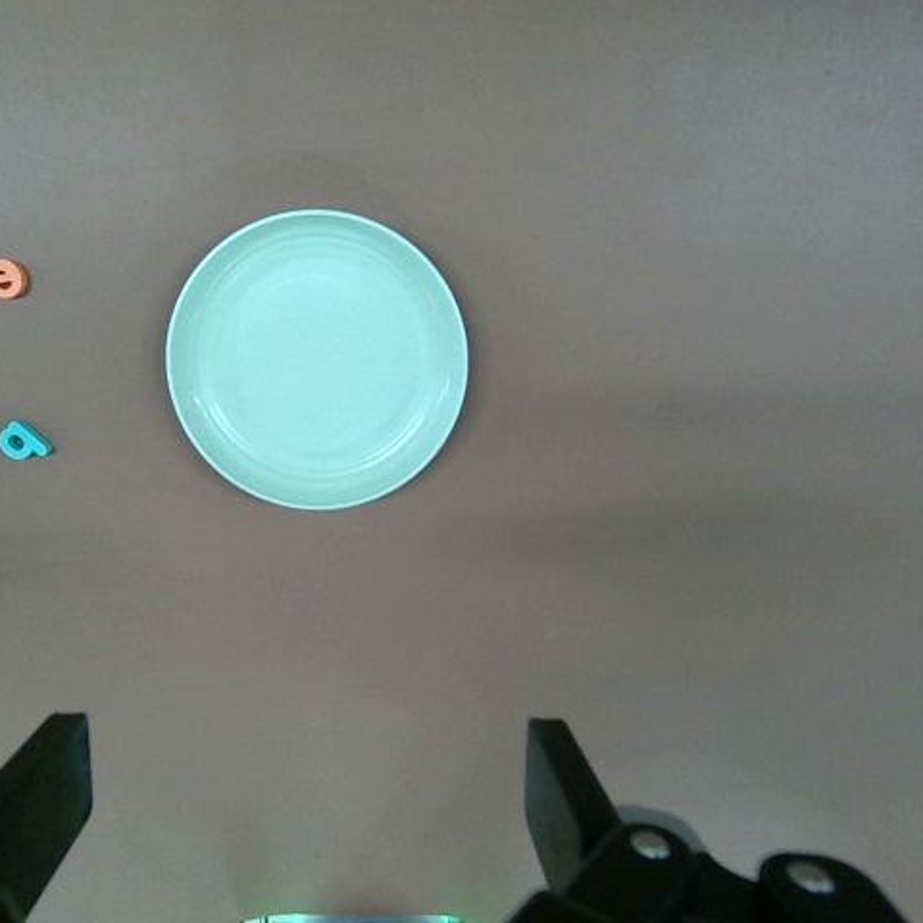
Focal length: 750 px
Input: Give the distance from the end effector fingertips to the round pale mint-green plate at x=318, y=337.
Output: 36.9 cm
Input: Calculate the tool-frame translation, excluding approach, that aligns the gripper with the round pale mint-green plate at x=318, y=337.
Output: left: 1.7 cm, then up: 10.5 cm
